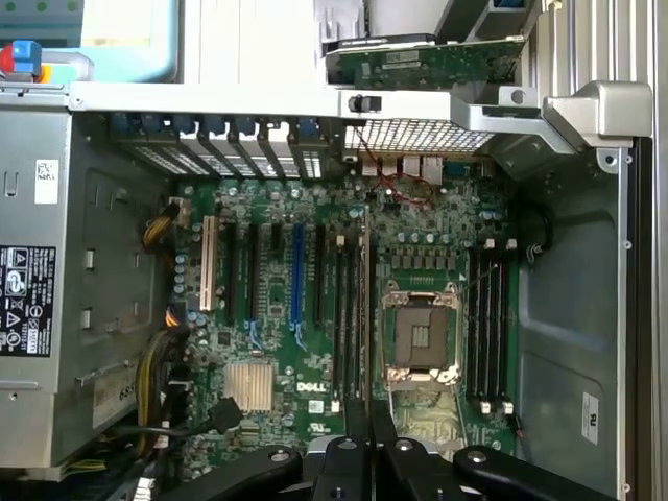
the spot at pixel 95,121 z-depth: 26 centimeters
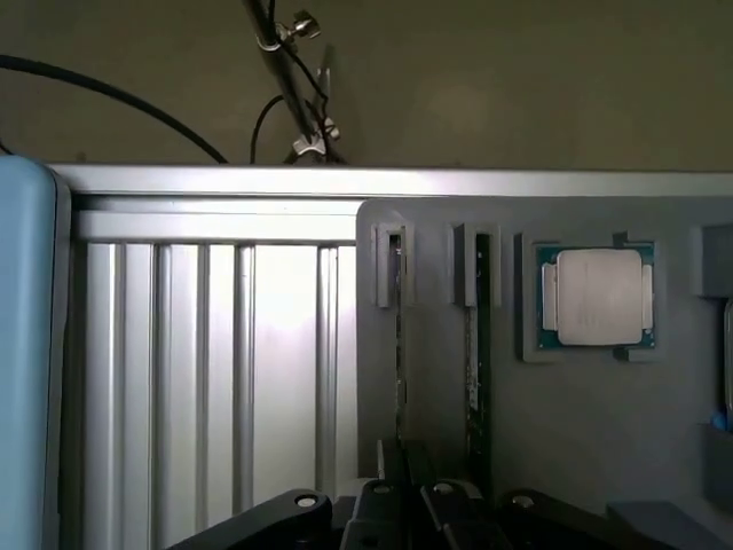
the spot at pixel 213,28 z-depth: 107 centimeters
